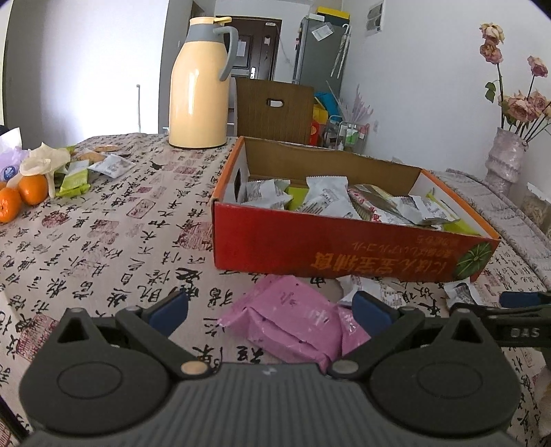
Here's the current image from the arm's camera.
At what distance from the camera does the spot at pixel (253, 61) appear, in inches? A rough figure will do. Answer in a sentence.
The spot at pixel (253, 61) appears at a camera distance of 153 inches.
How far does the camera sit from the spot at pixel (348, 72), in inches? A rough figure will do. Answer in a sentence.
The spot at pixel (348, 72) lies at roughly 94 inches from the camera.
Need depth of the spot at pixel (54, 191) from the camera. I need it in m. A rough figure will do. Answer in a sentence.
The estimated depth of the spot at pixel (54, 191) from the camera is 0.29 metres.
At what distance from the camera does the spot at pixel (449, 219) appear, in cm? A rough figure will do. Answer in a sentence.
The estimated depth of the spot at pixel (449, 219) from the camera is 25 centimetres.
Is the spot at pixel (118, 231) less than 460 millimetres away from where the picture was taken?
yep
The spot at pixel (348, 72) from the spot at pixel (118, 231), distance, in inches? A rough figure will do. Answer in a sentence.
The spot at pixel (348, 72) and the spot at pixel (118, 231) are 116 inches apart.
